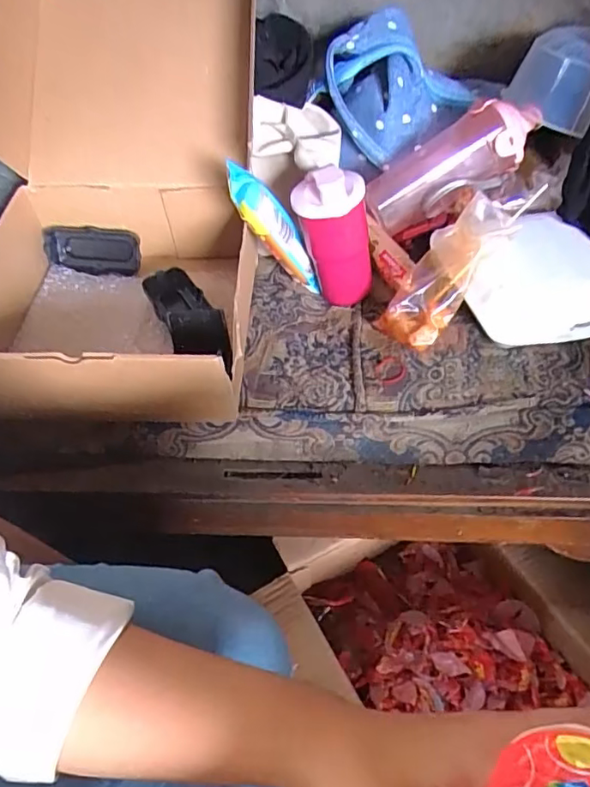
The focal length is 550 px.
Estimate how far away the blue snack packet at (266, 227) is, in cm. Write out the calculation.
Edges: (226, 169), (318, 286)
True size ~ 15.9 cm
Size in the image = sqrt((318 - 226)**2 + (286 - 169)**2) = 149 px
Depth = focal length * true size / size in the image = 550 * 15.9 / 149 = 58.7 cm
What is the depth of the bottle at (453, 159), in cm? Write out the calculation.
Edges: (376, 221), (535, 109)
True size ~ 23.5 cm
Size in the image = sqrt((535 - 376)**2 + (221 - 109)**2) = 194 px
Depth = focal length * true size / size in the image = 550 * 23.5 / 194 = 66.6 cm
